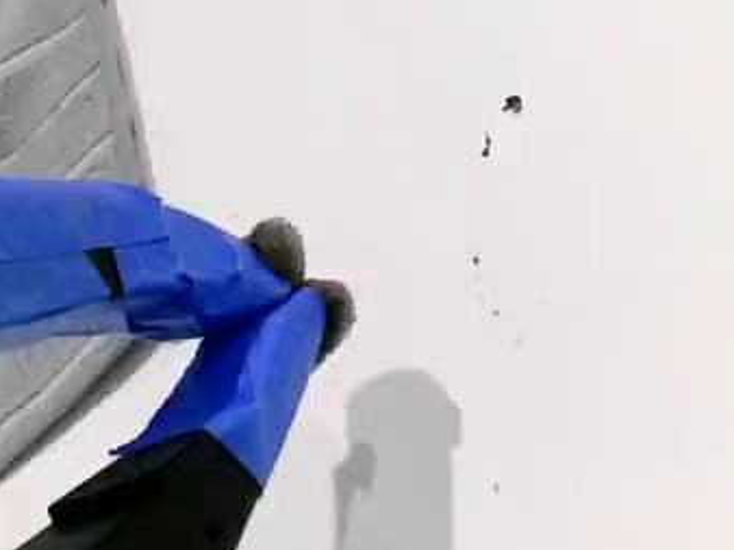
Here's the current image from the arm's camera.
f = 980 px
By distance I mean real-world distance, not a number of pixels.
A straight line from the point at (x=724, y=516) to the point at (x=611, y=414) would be 2.1 cm long.
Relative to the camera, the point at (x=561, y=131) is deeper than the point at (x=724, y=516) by 3.6 cm.
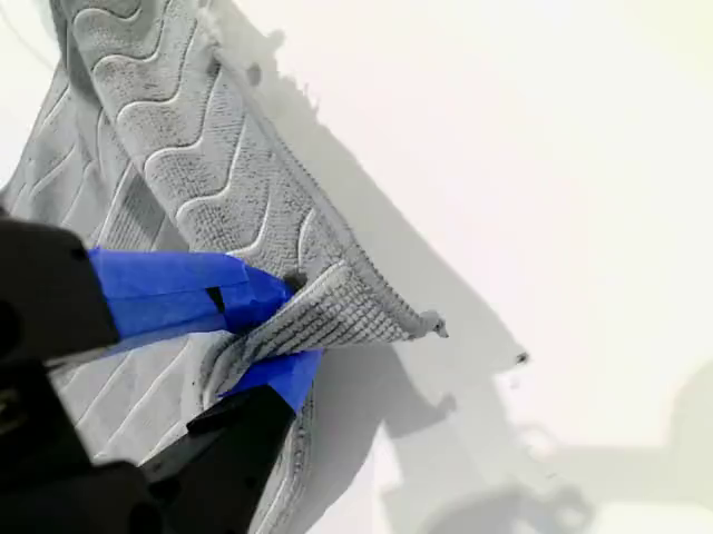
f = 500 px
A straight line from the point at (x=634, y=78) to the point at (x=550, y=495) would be 13.2 cm long.
